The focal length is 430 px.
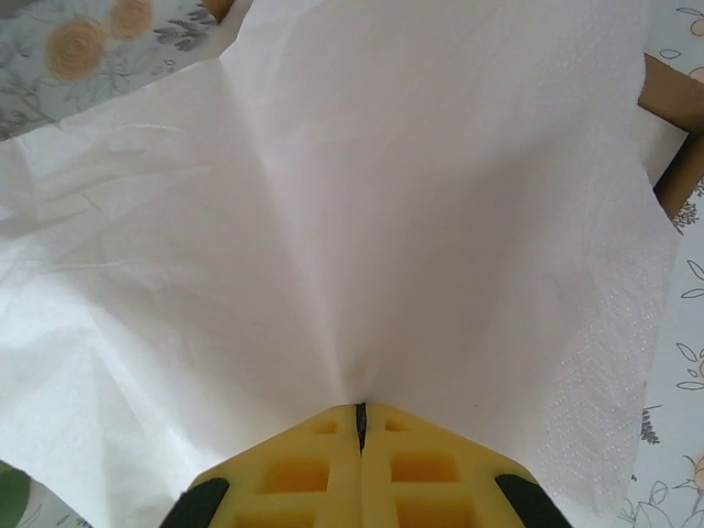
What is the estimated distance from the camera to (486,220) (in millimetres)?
120

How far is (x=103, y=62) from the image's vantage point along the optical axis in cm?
25.3

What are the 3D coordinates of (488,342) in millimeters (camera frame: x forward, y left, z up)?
(116, -36, -21)

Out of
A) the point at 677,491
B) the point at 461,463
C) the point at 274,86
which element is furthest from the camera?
the point at 677,491

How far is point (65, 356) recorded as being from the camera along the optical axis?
0.101 metres

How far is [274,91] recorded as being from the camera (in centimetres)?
14.0

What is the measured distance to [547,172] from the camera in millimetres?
120

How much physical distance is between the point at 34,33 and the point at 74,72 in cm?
4.0

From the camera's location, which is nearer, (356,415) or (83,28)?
(356,415)

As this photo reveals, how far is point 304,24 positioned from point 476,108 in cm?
6.3

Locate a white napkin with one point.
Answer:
[363,220]

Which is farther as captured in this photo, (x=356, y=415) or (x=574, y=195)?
(x=574, y=195)

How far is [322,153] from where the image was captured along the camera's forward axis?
0.131 metres

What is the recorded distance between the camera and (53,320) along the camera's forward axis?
102 millimetres

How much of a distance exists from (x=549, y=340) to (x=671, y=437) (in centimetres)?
12.6

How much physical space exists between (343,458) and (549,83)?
112 millimetres

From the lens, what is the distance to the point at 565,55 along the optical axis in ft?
0.394

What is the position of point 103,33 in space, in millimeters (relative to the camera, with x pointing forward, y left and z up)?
(255, 151, 138)
